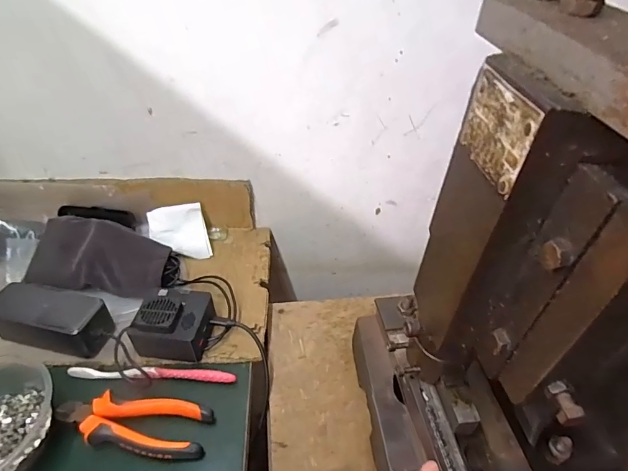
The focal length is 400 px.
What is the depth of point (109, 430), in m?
0.40
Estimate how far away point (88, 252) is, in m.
0.49
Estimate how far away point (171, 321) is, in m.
0.44
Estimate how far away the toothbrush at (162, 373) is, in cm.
44.5
